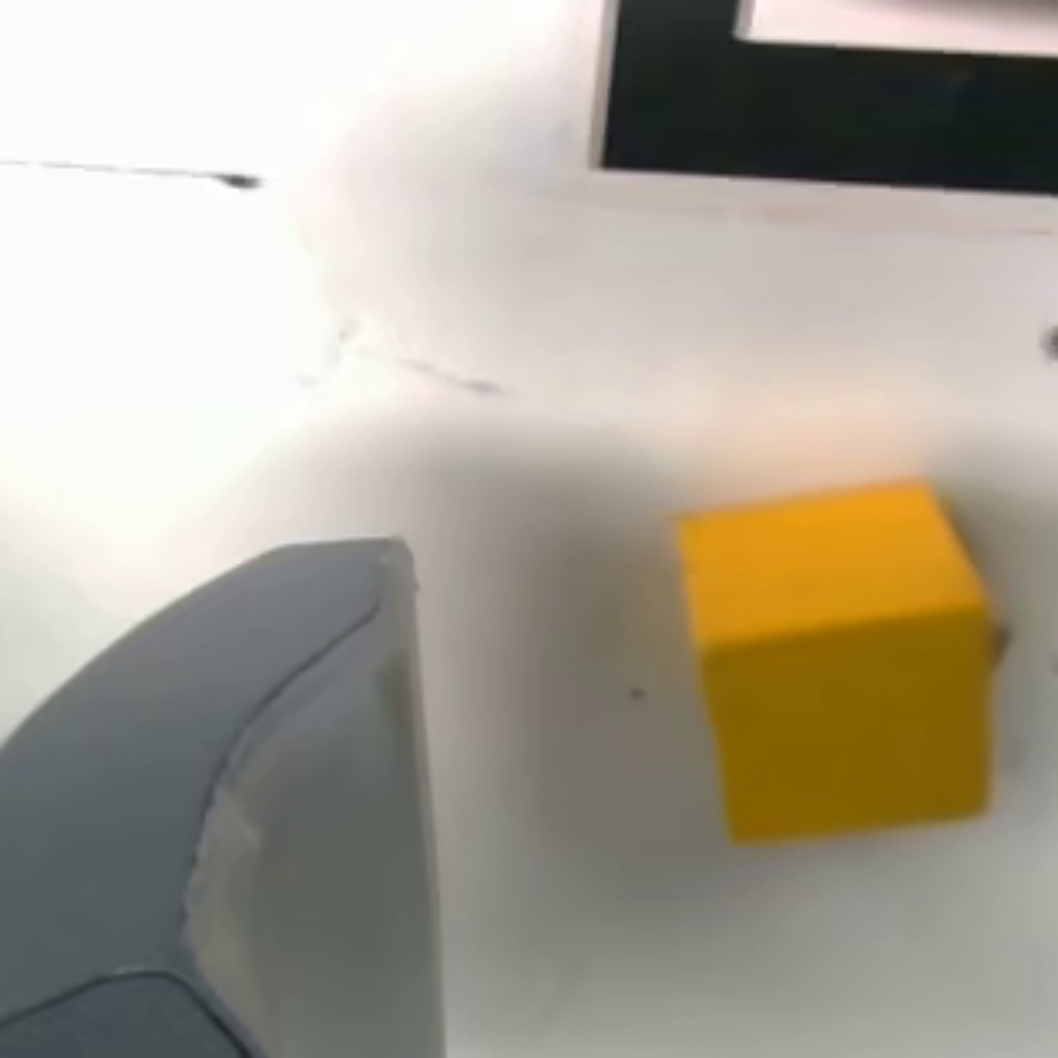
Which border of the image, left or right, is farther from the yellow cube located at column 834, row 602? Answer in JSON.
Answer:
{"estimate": "left"}
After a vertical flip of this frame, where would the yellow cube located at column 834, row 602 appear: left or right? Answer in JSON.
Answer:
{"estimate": "right"}
